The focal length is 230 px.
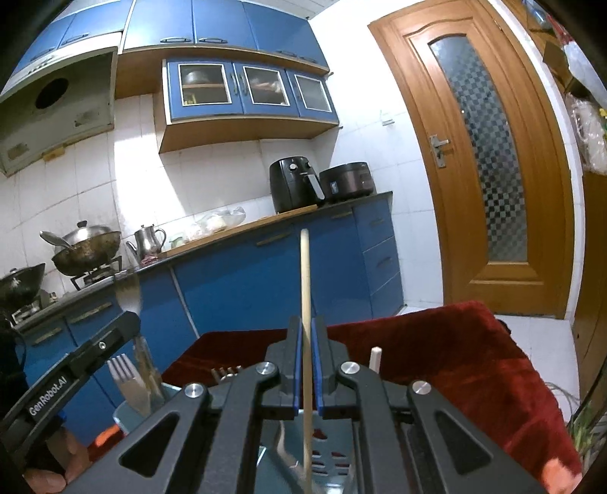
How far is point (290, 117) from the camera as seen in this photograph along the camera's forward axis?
1.088 meters

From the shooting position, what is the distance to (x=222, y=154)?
3.810ft

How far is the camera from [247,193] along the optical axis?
50.19 inches

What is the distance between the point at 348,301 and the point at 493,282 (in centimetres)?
84.3

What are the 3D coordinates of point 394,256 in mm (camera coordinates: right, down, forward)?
(563, -45, 1381)

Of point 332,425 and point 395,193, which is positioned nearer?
point 332,425

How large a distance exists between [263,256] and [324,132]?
1166 millimetres

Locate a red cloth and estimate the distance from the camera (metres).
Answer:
[455,361], 0.216 metres

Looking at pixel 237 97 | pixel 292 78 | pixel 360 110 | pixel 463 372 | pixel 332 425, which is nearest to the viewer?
pixel 332 425

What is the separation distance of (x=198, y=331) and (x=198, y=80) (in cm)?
107.0

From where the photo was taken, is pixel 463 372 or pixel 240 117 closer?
pixel 463 372

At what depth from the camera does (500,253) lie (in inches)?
36.04

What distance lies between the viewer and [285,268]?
0.848 metres

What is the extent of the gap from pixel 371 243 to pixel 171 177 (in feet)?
3.632

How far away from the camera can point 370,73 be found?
1.038 meters

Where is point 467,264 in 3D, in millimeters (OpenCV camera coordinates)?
(918, 2, 1079)

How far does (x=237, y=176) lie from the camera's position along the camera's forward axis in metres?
1.231

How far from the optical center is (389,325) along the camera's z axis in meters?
0.351

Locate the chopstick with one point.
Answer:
(304, 285)
